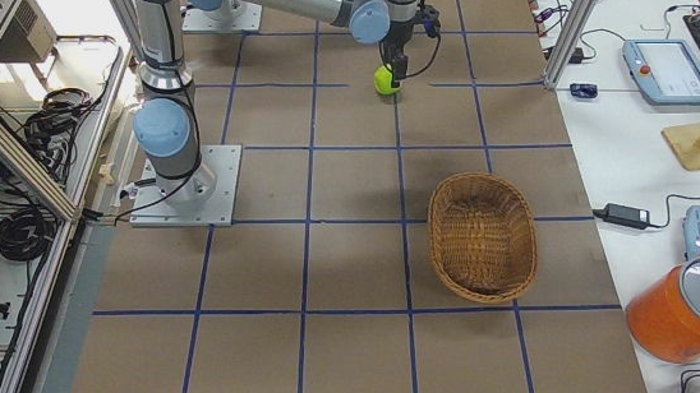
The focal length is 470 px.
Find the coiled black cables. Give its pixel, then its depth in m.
(21, 235), 1.984 m
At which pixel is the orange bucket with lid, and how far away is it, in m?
(692, 309), 0.920 m
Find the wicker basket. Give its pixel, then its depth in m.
(483, 232), 1.141 m
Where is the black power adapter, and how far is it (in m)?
(611, 213), 1.257 m
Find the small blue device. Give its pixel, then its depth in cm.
(581, 91), 149.1 cm
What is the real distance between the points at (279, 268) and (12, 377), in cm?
122.5
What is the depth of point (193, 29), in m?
1.533
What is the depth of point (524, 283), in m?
1.024
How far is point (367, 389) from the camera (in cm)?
97.8
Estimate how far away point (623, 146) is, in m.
1.397
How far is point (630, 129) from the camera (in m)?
1.434
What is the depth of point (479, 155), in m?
1.284
